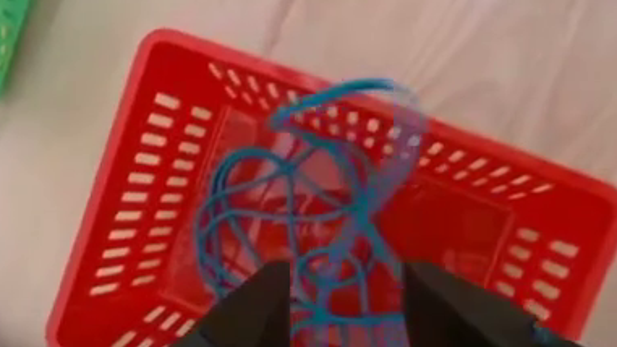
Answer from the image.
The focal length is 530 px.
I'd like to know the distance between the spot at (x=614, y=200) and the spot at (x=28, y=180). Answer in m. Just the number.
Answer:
0.217
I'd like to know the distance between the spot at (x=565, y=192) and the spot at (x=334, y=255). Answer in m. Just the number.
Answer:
0.089
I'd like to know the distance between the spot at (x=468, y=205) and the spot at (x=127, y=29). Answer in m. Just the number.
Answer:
0.155
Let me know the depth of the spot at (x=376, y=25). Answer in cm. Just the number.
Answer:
20.9
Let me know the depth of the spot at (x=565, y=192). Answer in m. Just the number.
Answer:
0.156
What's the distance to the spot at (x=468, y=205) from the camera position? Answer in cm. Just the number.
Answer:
20.3
